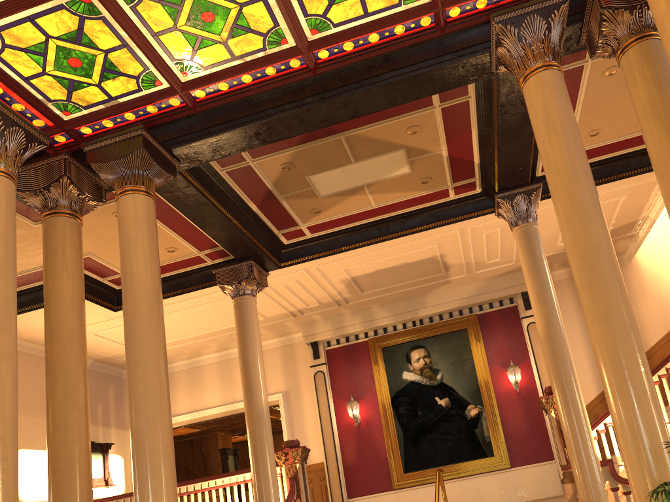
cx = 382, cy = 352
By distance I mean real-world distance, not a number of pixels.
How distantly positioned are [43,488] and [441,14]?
10.6 metres

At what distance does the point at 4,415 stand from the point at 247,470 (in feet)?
17.3

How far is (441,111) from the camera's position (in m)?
6.47

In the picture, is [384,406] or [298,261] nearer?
[298,261]

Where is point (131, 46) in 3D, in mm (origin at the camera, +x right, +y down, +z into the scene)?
(-2157, -2608, 4850)

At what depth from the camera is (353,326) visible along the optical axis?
509 inches

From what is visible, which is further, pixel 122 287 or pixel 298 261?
pixel 298 261

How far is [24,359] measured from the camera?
1110cm

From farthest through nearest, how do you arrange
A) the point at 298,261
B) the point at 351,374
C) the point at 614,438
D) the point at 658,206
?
the point at 351,374, the point at 658,206, the point at 298,261, the point at 614,438

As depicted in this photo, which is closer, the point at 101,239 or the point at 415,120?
the point at 415,120

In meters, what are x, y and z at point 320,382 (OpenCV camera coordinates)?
(-1.36, 0.69, 13.09)

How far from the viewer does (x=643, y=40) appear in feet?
15.3

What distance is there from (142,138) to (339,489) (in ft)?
28.9

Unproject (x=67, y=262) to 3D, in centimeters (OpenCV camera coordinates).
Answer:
(-302, -87, 548)

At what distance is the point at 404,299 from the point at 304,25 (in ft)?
26.6

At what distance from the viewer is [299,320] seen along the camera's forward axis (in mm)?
12907

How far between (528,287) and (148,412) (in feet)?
16.8

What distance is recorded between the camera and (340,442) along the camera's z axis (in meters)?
12.8

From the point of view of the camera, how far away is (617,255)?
1256cm

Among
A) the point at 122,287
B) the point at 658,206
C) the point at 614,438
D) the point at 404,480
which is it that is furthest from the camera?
the point at 404,480

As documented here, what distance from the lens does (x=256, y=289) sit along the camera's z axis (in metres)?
8.72

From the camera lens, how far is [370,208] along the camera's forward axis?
27.1ft

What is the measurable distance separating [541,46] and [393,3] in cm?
133
